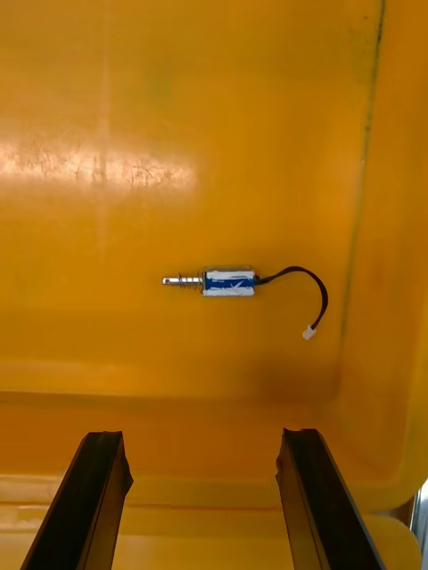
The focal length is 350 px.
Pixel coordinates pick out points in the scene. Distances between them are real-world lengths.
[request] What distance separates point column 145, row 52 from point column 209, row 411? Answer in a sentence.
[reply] Point column 209, row 411 lies at a distance from point column 145, row 52 of about 0.211 m.
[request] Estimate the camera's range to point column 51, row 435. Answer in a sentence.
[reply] The estimated depth of point column 51, row 435 from the camera is 0.184 m.
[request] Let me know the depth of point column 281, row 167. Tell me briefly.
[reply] The scene depth at point column 281, row 167 is 0.205 m.
